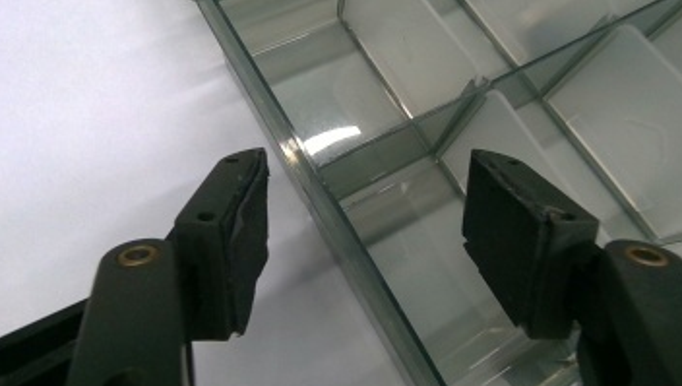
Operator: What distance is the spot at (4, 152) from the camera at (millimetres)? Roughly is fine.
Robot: Somewhere near 128 millimeters.
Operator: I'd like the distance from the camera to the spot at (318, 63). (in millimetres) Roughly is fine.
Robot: I'd say 150 millimeters.
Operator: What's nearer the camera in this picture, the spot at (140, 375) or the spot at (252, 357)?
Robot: The spot at (140, 375) is closer.
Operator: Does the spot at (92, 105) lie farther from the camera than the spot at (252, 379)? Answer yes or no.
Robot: yes
